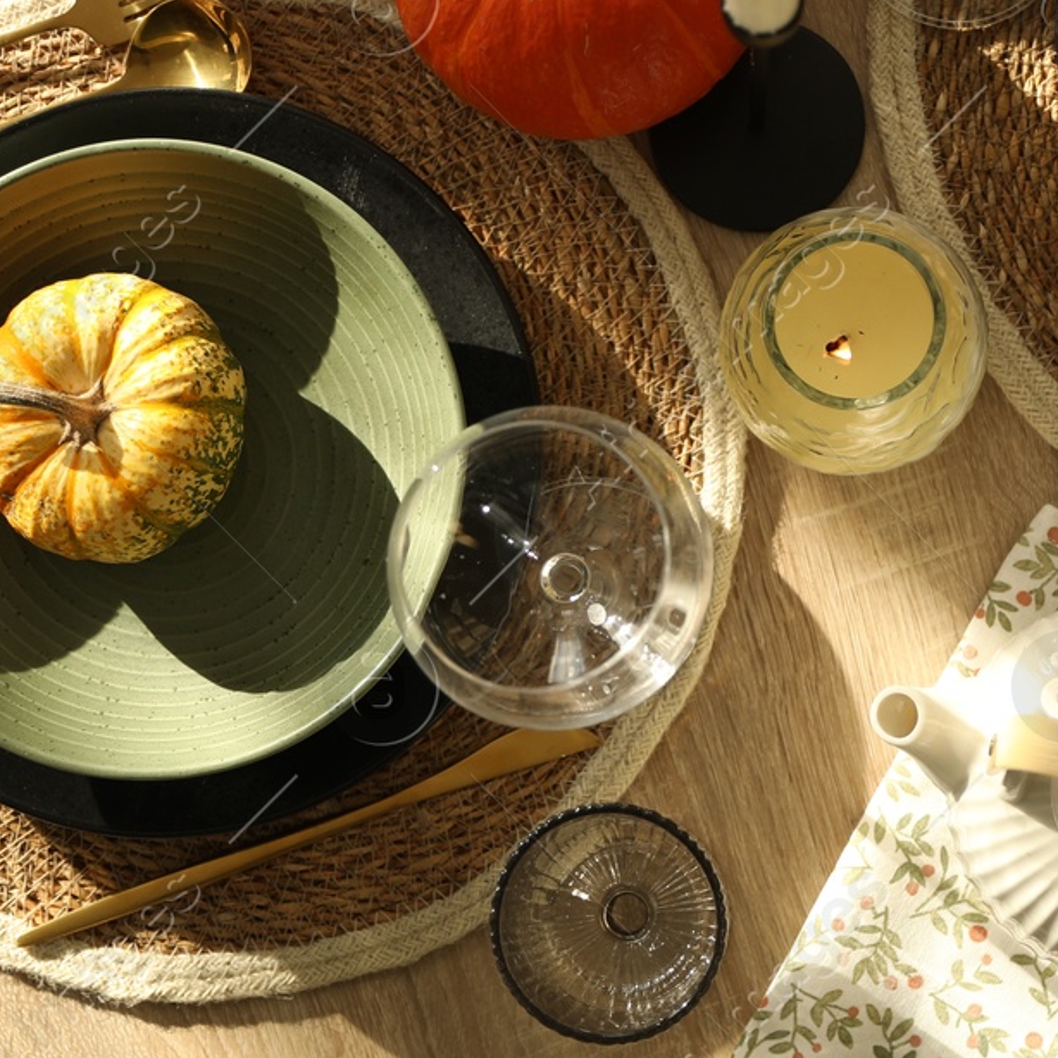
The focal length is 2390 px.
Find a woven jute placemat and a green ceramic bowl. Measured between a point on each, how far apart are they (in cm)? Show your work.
Woven jute placemat: at (35, 871), depth ≈ 85.1 cm
Green ceramic bowl: at (224, 578), depth ≈ 82.3 cm
Gap in the image plane ≈ 13.0 cm
Depth gap = 85.1 - 82.3 = 2.8 cm
Straight-line distance = √(gap in the image plane² + depth gap²) = √(13.0² + 2.8²) = 13.3 cm
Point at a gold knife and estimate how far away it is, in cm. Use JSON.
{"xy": [266, 850], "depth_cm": 83.6}
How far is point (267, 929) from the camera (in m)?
0.843
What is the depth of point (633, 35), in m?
0.800
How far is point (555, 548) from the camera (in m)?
0.806
